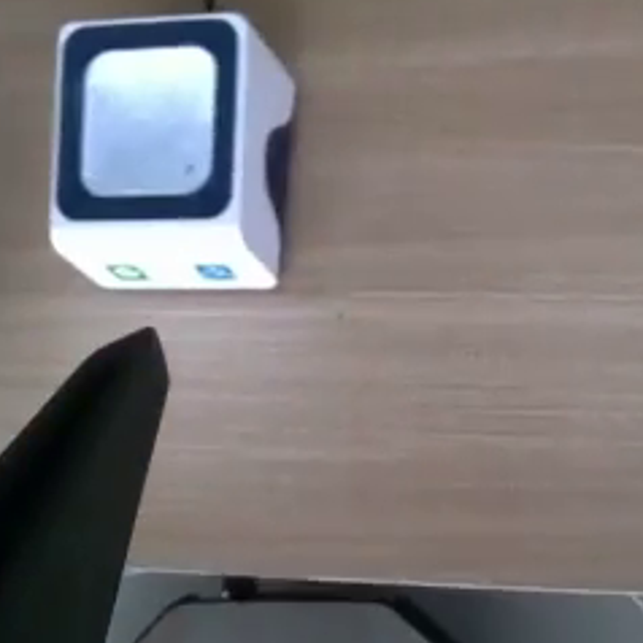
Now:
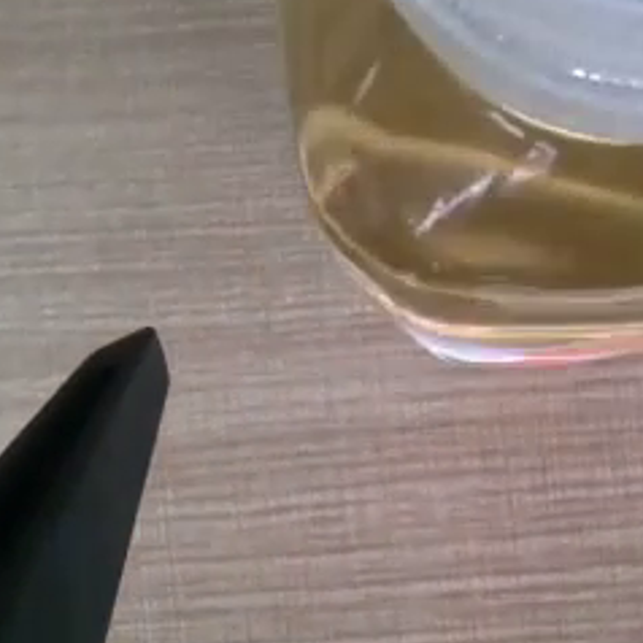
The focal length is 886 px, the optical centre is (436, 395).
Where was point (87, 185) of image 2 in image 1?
out of view
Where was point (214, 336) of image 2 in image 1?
out of view
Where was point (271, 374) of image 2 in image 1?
out of view
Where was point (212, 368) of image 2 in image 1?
out of view
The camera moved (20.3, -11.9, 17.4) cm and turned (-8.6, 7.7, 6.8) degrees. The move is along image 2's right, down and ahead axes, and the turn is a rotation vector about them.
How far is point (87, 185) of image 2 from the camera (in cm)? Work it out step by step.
Same point in image 1: out of view, so can't triangulate
Depth: about 22.1 cm
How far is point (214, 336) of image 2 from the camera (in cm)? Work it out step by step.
Same point in image 1: out of view, so can't triangulate
Depth: about 21.9 cm
